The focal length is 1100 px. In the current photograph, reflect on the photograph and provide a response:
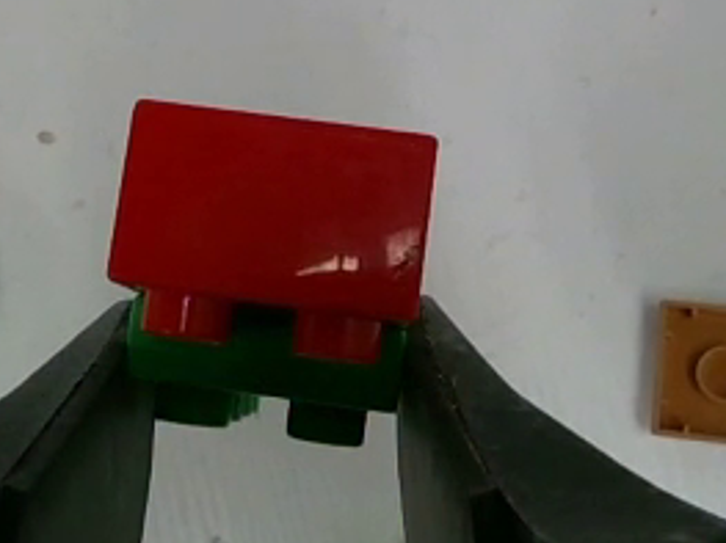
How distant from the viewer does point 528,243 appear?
28.6cm

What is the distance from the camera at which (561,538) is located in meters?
0.072

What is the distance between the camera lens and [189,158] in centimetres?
11.3

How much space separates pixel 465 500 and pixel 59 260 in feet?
0.837

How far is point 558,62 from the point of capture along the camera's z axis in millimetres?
290

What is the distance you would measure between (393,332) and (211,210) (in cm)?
2.4

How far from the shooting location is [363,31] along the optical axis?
0.305 metres

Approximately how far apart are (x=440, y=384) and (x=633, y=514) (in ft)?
0.114

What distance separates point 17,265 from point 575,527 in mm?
273

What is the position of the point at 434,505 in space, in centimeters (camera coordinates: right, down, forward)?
(0.6, 2.1, 10.0)

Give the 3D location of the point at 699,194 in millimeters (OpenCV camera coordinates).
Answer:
(84, -20, 276)

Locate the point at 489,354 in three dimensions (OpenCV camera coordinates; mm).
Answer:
(32, 21, 285)

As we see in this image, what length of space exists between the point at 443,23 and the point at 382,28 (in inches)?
0.68

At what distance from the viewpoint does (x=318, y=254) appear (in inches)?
4.40

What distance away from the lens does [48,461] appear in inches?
3.61

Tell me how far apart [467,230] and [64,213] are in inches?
4.72

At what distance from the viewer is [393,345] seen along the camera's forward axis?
0.396ft

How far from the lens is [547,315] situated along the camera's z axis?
28.2cm
